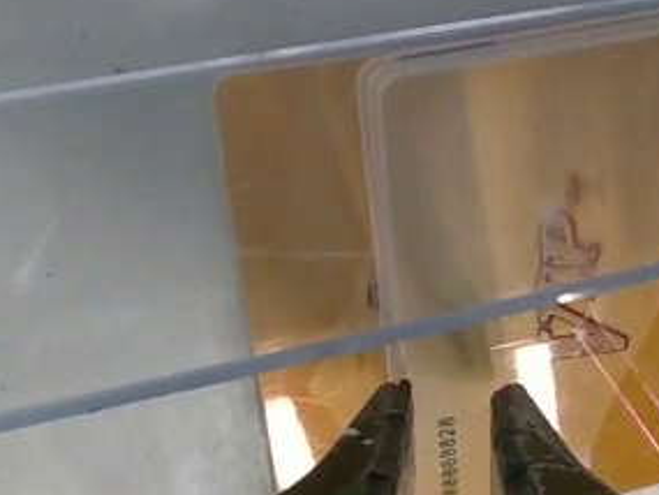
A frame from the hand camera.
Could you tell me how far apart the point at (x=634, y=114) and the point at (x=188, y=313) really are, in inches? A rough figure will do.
It's about 3 in.
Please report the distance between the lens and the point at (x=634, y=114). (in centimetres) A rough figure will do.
It's roughly 13 cm from the lens.
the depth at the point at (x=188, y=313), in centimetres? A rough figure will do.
Roughly 15 cm.
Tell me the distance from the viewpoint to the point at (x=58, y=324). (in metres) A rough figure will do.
Somewhere near 0.15 m.
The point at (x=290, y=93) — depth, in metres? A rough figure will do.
Around 0.13 m.
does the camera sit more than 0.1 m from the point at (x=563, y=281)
Yep.
